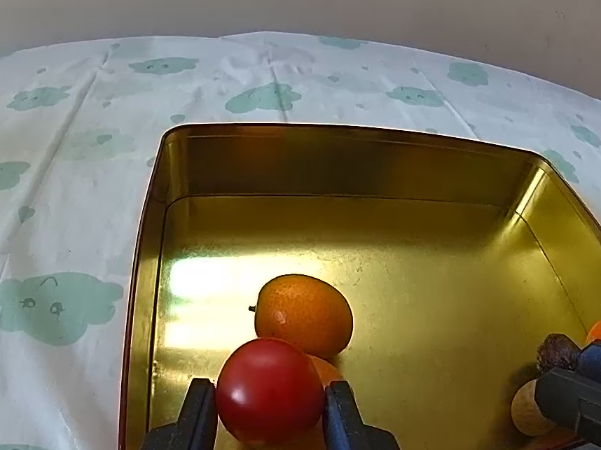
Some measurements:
**Give me the width of the red tomato at (268,402), please. Report lengths in centimetres.**
2.9 centimetres

**Quick one: the gold tray at (335,163) or the red tomato at (268,402), which is farther out from the camera?**
It would be the gold tray.

**Tell me the distance between the red tomato at (268,402) and the gold tray at (335,163). Report lengths in centimetres.**
The distance is about 16.5 centimetres.

